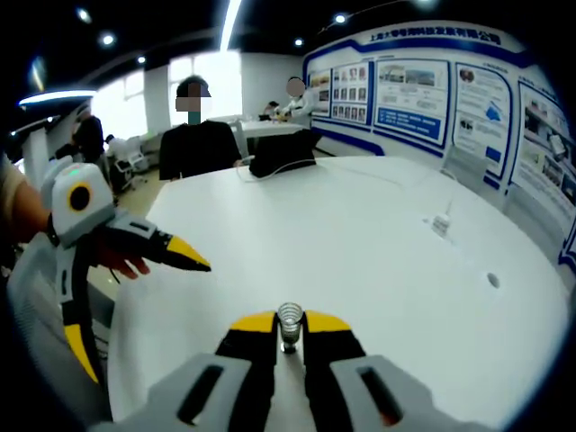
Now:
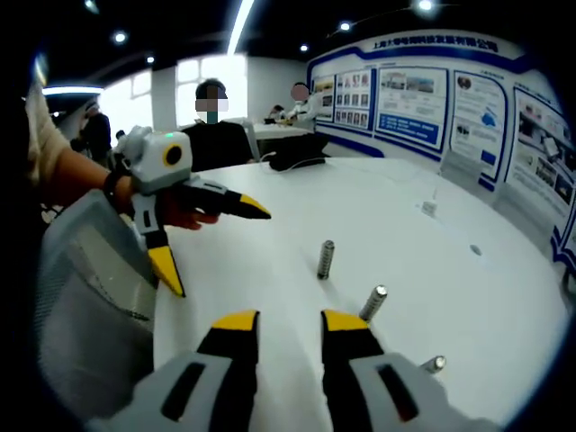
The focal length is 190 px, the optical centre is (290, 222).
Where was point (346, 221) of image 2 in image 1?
[334, 253]
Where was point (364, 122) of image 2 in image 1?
[362, 117]
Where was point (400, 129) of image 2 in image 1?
[400, 123]
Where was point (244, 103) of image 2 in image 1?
[239, 100]
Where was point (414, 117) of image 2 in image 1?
[414, 111]
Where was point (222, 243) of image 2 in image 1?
[173, 286]
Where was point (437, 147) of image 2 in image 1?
[440, 142]
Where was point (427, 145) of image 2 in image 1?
[429, 140]
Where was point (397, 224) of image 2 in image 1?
[401, 253]
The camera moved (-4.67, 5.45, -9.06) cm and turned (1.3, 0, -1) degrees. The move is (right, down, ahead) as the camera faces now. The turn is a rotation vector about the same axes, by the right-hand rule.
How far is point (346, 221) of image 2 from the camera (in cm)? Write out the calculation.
Same point in image 1: (334, 253)
Lens distortion: small
Corrected for the turn = (334, 253) rotated by (-1.3, 0, 1) degrees = (334, 258)
Parallax in y = 258 - 221 = 37 px
Pixels from centre = 258 - 222 = 36 px
Depth = (focal length * move down - pixels from centre * move ahead) / parallax = (190 * 5.45 - 36 * (-9.06)) / 37 = (1035.5 - (-326.16)) / 37 = 1361.66 / 37 = 36.8 cm
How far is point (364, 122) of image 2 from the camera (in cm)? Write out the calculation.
Same point in image 1: (362, 117)
Lens distortion: too large to triangulate
Depth ~ 264.4 cm
